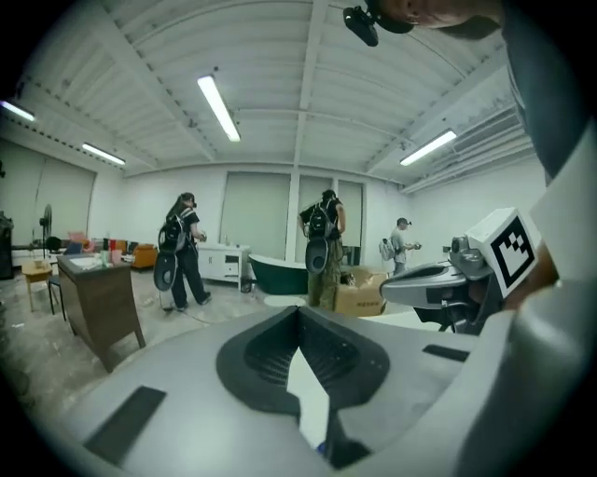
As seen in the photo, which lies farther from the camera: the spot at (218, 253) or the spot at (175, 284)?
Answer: The spot at (218, 253)
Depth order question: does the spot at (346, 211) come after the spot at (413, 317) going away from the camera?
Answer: Yes
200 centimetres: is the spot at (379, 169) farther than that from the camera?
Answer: Yes
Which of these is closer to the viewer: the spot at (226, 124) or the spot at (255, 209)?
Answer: The spot at (226, 124)
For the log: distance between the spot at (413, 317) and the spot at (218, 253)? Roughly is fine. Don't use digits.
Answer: Three hundred ten centimetres
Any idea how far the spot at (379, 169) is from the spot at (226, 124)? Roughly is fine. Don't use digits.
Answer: Three hundred fifty-eight centimetres
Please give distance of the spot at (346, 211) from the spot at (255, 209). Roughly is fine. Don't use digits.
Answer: Two hundred thirty-four centimetres
